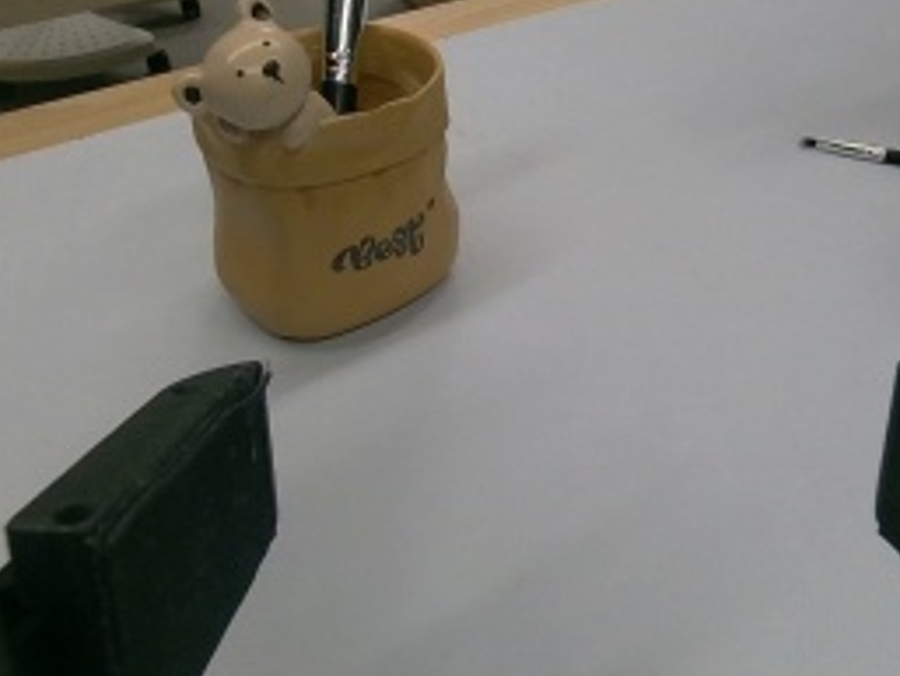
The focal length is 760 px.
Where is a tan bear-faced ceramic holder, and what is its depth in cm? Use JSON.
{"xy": [334, 204], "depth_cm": 22.5}
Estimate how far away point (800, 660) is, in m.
0.181
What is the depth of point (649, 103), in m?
0.380
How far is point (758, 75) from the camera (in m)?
0.402
